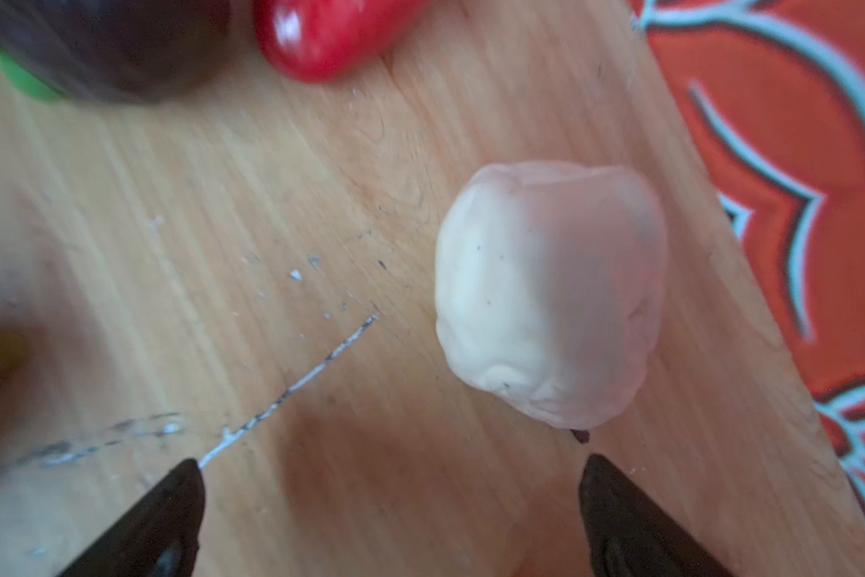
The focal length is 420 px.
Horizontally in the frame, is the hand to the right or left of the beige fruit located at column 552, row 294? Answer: Left
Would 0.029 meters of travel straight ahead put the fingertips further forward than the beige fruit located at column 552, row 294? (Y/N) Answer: Y
